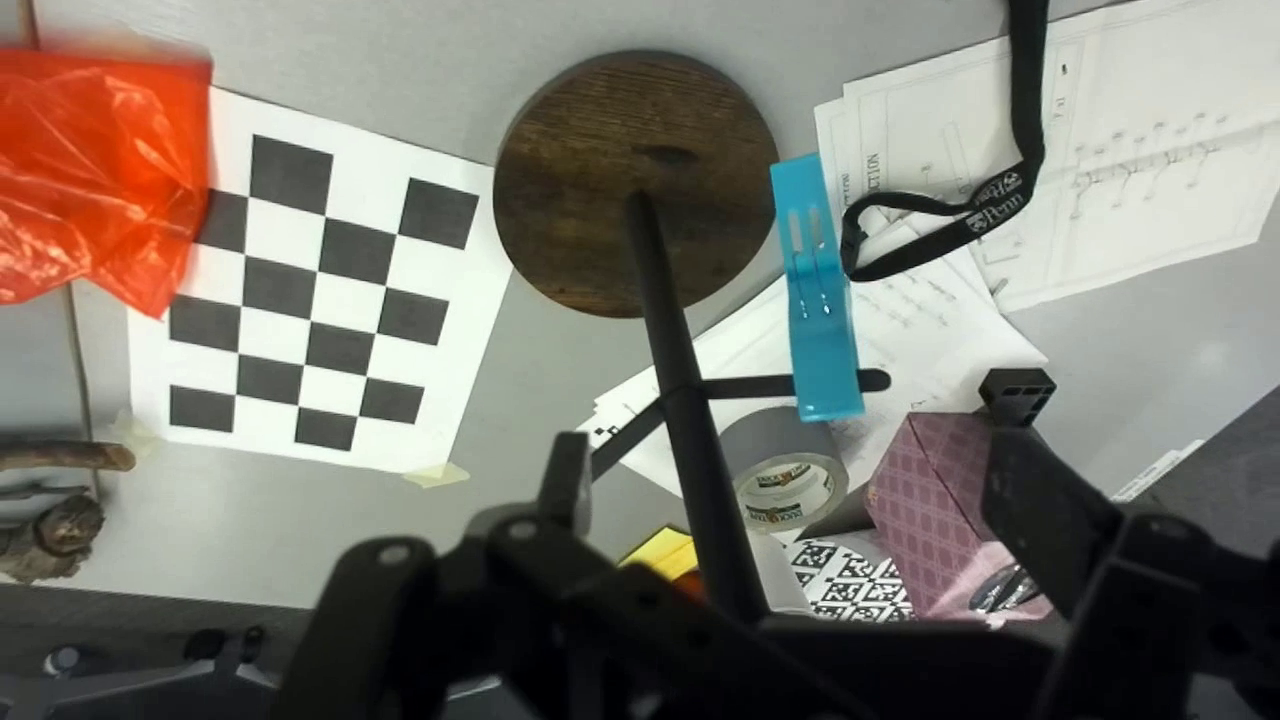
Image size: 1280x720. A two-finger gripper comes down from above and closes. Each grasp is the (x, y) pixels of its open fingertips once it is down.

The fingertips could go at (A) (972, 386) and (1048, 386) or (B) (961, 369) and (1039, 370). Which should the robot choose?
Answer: A

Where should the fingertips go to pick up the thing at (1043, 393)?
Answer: [[1016, 356], [1018, 410]]

